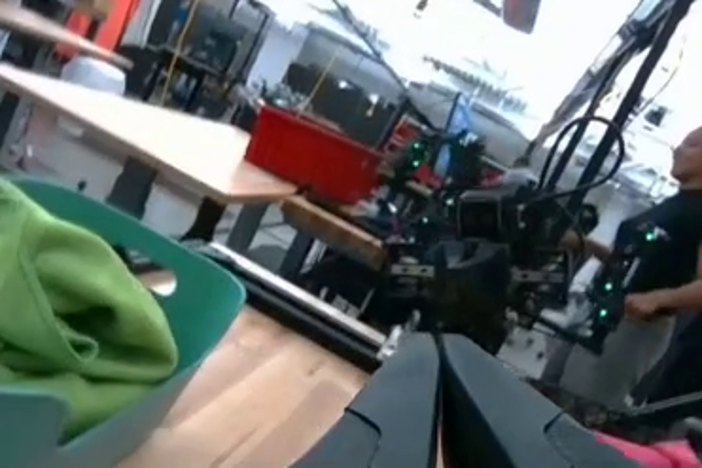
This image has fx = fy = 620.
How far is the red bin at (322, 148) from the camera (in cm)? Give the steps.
Actual span ≈ 48.8 cm
Edges: (253, 129), (374, 188)
Span in the image = √((374 − 253)² + (188 − 129)²) = 135 px
Depth = focal length × actual span / span in the image = 620 × 48.8 / 135 = 224.1 cm
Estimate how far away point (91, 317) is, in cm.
34.0
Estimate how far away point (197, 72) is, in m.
5.05
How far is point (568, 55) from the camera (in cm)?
505.7
